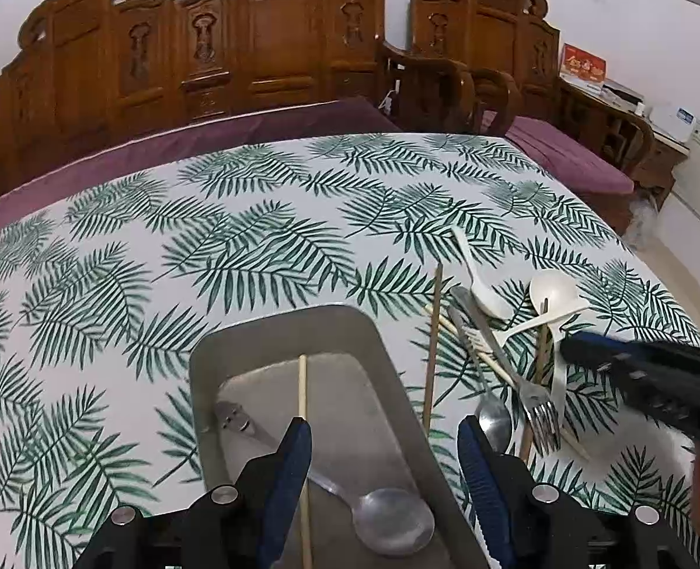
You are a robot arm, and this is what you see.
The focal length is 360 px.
> What's the distance from my viewpoint to the pale chopstick located at x=307, y=532? (in inches)
7 inches
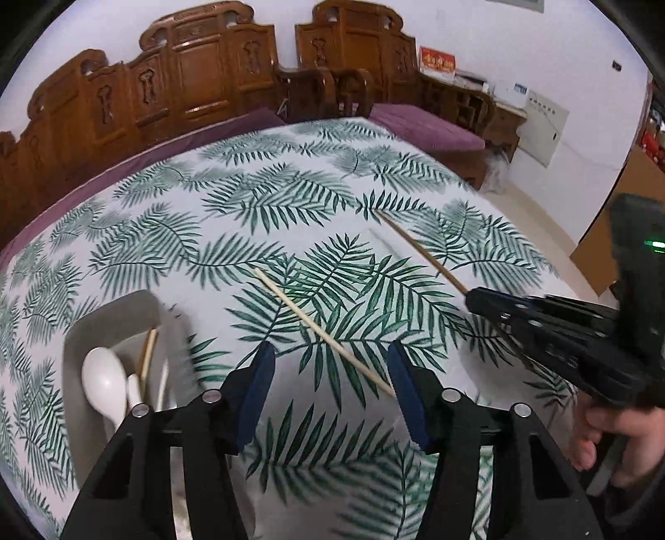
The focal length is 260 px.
> What's the distance from my viewpoint to the pale chopstick located at x=322, y=332? (in inches)
8 inches
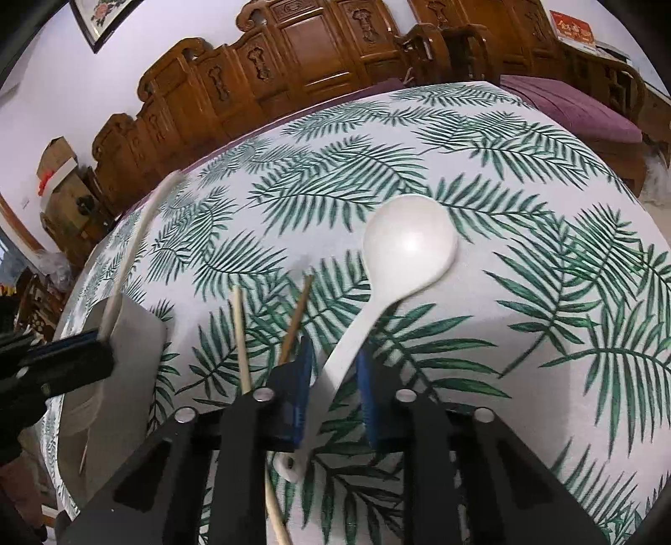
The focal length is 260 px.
> What's the distance from my viewpoint to the round table located at x=545, y=336? (in inches)
4 inches
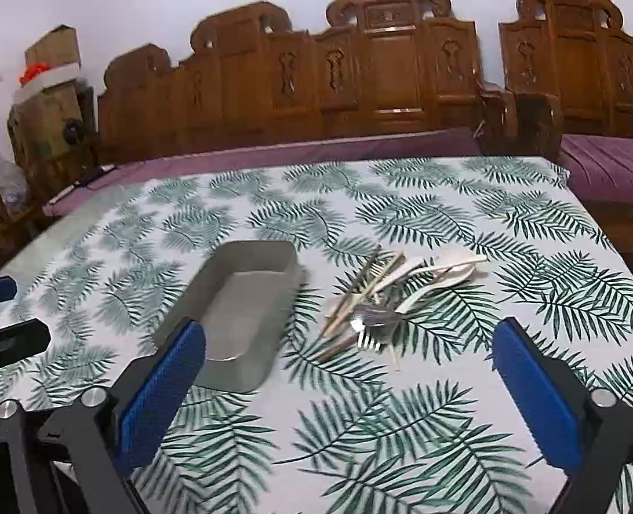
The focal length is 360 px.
> What's the distance from my viewpoint to the spot at pixel x=390, y=44? (in inches)
49 inches
